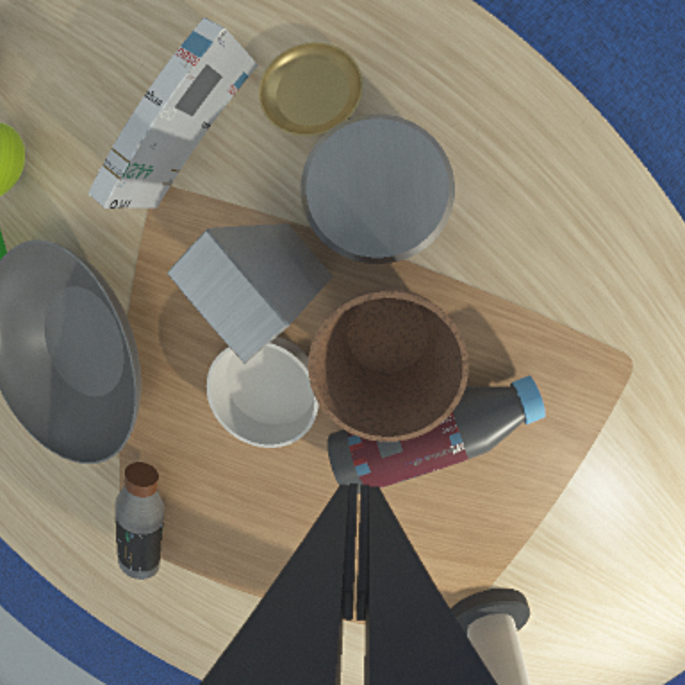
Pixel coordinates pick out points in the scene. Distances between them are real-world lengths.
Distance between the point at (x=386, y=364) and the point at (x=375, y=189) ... 11.6cm
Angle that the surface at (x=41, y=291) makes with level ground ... 33°
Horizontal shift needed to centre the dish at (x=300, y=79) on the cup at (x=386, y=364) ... 16.6cm
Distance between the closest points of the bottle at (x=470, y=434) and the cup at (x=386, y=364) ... 1.2cm
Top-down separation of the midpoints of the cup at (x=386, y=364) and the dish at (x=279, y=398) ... 9.0cm
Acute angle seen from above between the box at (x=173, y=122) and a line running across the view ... 52°
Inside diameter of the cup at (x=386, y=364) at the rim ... 7.4cm
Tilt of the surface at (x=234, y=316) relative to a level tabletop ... 0°
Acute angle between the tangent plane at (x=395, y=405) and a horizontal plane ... 81°
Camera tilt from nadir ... 18°
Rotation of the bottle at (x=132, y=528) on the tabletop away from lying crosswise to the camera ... 69°
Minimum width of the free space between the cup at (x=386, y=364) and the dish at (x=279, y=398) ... 1.6cm
